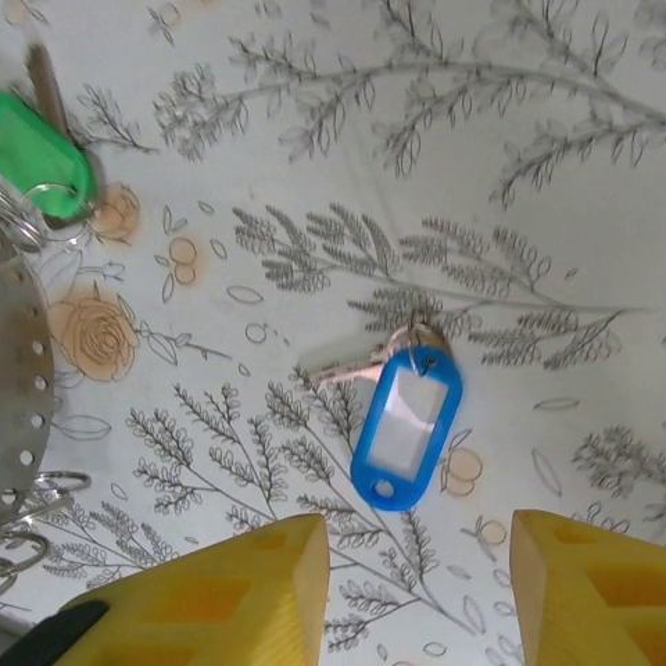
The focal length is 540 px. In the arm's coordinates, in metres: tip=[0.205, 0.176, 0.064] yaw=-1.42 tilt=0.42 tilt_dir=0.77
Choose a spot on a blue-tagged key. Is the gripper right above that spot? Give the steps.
Blue-tagged key: pixel (407, 423)
Going straight down, the gripper lands at: (467, 445)
Error right in the picture ≈ -0.016 m
Error up in the picture ≈ 0.006 m
Picture right, in the arm's axes = (cos(yaw), sin(yaw)) = (cos(-1.42), sin(-1.42)) = (0.150, -0.989)
Picture up, in the arm's axes = (-sin(yaw), cos(yaw)) = (0.989, 0.150)
Move = error right * picture right + error up * picture up = -0.016 * (0.150, -0.989) + 0.006 * (0.989, 0.150) = (0.004, 0.017) m
New position = tip + move = (0.205, 0.176) + (0.004, 0.017) = (0.209, 0.193) m
Length of the move = sqrt(0.004^2 + 0.017^2) = 0.017 m
Lined up (within 0.02 m)? 0.017 < 0.02, so yes
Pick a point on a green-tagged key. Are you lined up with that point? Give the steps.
Green-tagged key: pixel (27, 146)
Going straight down, the gripper lands at: (467, 445)
Error right in the picture ≈ -0.129 m
Error up in the picture ≈ 0.085 m
Picture right, in the arm's axes = (cos(yaw), sin(yaw)) = (cos(-1.42), sin(-1.42)) = (0.150, -0.989)
Picture up, in the arm's axes = (-sin(yaw), cos(yaw)) = (0.989, 0.150)
Move = error right * picture right + error up * picture up = -0.129 * (0.150, -0.989) + 0.085 * (0.989, 0.150) = (0.065, 0.140) m
New position = tip + move = (0.205, 0.176) + (0.065, 0.140) = (0.270, 0.316) m
Length of the move = sqrt(0.065^2 + 0.140^2) = 0.154 m
Lined up (within 0.02 m)? 0.154 >= 0.02, so no
